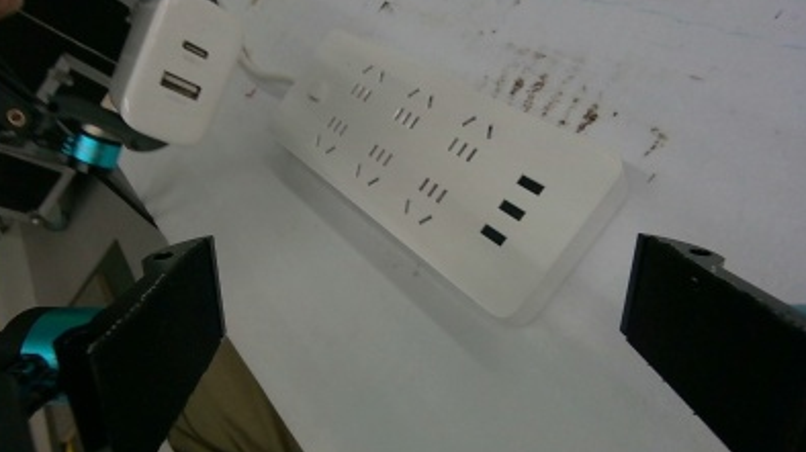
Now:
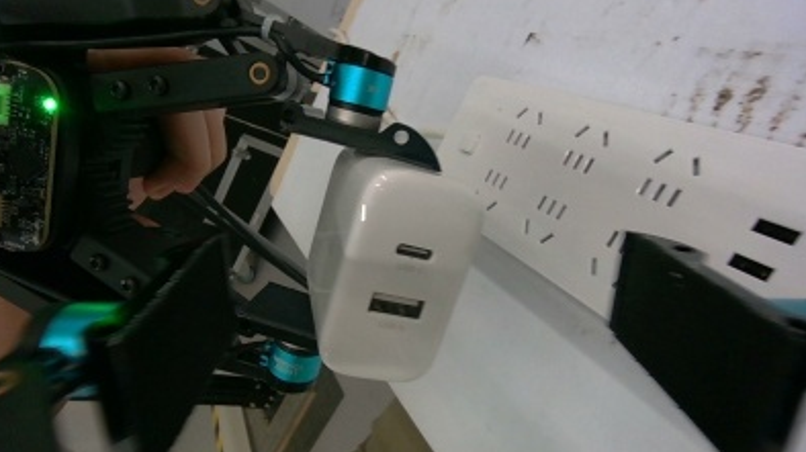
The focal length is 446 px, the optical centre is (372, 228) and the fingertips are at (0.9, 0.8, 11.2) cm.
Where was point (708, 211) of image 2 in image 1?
[492, 167]
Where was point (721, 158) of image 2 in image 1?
[507, 128]
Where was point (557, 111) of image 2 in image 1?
[396, 73]
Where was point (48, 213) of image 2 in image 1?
out of view
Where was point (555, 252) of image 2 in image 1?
[380, 195]
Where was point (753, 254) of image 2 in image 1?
[515, 201]
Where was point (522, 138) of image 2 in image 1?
[364, 92]
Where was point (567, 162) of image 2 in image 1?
[398, 118]
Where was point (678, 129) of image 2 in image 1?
[483, 103]
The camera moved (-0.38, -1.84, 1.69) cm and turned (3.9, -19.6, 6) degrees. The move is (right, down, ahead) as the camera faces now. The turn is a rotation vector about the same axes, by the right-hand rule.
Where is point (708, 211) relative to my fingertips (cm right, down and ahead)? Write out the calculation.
Same point in image 1: (492, 167)
Lens distortion: small
Corrected for the turn = (492, 167) rotated by (-3.9, 19.6, -6) degrees = (671, 167)
Shift in y = 167 - 211 = -44 px
Pixels from centre = 167 - 228 = -61 px
Depth = (focal length * move down - pixels from centre * move ahead) / shift = (446 * (-1.84) - (-61) * 1.69) / (-44) = (-820.64 - (-103.09)) / (-44) = -717.55 / (-44) = 16.3 cm
Right of the camera = (x - centre x) * depth / focal length = (708 - 372) * 16.3 / 446 = 12.3 cm
Down from the camera = (y - centre y) * depth / focal length = (211 - 228) * 16.3 / 446 = -0.6 cm
Offset = (right, down, depth) - fingertips = (12.3, -0.6, 16.3) - (0.9, 0.8, 11.2) = (11.4, -1.4, 5.1) cm
Would closing now pinch that exact spot? no
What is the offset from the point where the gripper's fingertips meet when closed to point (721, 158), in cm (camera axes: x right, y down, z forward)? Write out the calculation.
Same point in image 1: (507, 128)
Lens distortion: small
Corrected for the turn = (507, 128) rotated by (-3.9, 19.6, -6) degrees = (684, 120)
Shift in y = 120 - 158 = -38 px
Pixels from centre = 120 - 228 = -108 px
Depth = (focal length * move down - pixels from centre * move ahead) / shift = (446 * (-1.84) - (-108) * 1.69) / (-38) = (-820.64 - (-182.52)) / (-38) = -638.12 / (-38) = 16.8 cm
Right of the camera ≈ 13.3 cm
Down from the camera ≈ -2.7 cm
Offset = (right, down, depth) - fingertips = (13.3, -2.7, 16.8) - (0.9, 0.8, 11.2) = (12.4, -3.5, 5.6) cm
Would closing now pinch that exact spot? no
